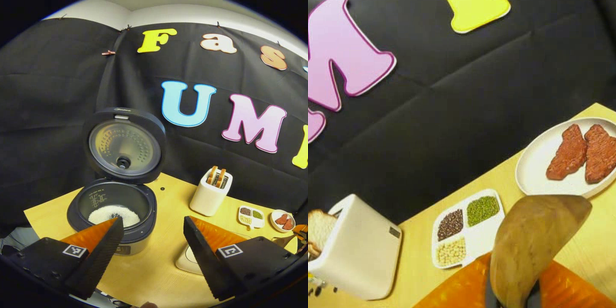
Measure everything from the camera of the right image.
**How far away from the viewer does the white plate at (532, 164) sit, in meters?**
Roughly 0.454 m

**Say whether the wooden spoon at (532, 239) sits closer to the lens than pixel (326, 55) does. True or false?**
True

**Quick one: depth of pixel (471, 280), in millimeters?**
Roughly 104 mm

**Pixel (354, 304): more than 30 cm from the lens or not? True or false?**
True

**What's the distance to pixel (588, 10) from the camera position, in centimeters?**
Roughly 54.0 cm

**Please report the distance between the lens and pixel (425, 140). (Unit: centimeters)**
Roughly 64.8 cm

